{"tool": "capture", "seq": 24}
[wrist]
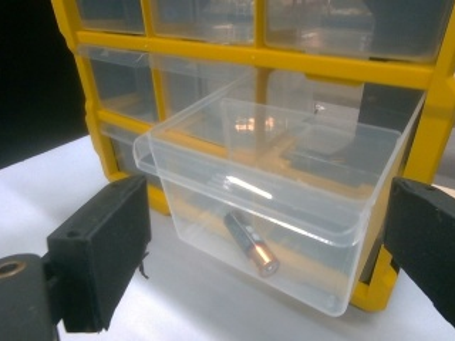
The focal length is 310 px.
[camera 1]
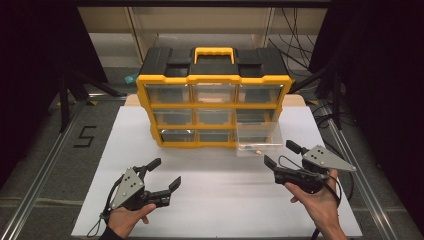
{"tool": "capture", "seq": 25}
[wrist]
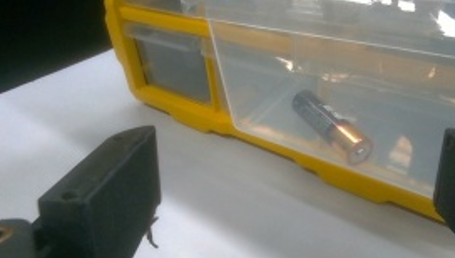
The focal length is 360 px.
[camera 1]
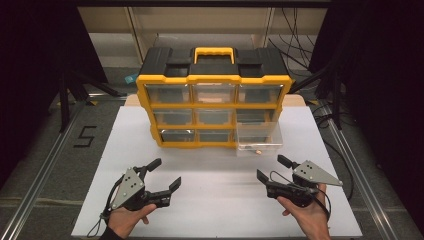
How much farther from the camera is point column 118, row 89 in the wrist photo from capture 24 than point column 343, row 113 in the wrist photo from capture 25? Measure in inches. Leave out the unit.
9.0
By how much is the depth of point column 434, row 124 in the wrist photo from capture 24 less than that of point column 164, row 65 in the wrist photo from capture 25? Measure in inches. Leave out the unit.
9.3
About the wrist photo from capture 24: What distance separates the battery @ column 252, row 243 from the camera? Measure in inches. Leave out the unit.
6.4
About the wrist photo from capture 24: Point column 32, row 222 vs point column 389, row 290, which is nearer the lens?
point column 389, row 290
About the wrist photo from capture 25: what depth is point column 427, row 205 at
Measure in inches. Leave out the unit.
9.7
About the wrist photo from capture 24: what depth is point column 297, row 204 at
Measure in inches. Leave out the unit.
4.5
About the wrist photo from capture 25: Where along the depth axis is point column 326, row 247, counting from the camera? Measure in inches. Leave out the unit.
10.0
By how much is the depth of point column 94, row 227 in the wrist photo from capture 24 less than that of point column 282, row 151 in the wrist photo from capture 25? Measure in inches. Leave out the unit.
10.3
